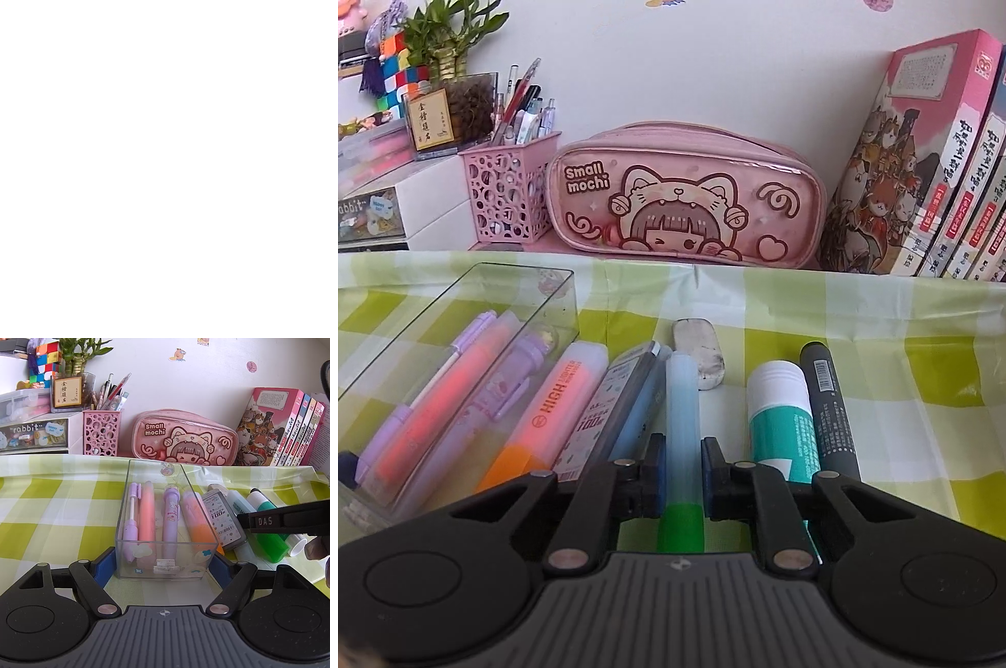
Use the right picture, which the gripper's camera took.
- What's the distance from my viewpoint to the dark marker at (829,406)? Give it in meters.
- The depth is 0.170 meters.
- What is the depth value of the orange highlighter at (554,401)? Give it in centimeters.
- Looks like 17.3 centimeters.
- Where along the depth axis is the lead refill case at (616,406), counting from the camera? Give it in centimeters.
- Roughly 16.4 centimeters from the viewpoint.
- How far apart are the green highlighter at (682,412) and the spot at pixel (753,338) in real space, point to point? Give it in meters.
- Estimated: 0.109 meters.
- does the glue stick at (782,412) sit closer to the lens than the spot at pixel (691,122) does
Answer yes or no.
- Yes
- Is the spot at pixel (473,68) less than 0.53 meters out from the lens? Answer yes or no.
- Yes
